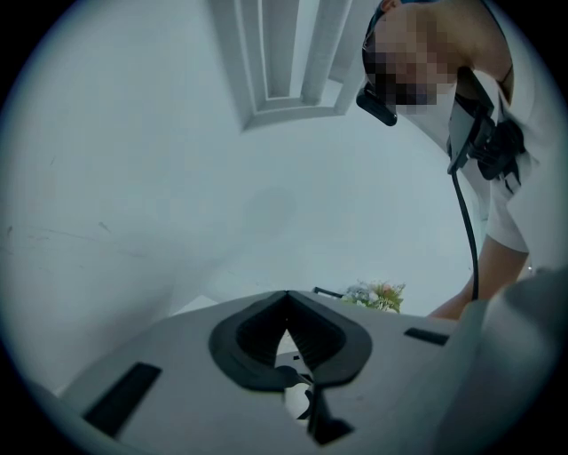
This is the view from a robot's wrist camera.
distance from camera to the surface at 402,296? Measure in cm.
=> Roughly 46.1 cm
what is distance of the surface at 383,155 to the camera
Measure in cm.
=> Roughly 68.1 cm
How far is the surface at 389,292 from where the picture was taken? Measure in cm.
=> Roughly 45.4 cm
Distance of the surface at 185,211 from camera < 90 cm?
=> Yes
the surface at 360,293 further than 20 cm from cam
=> Yes
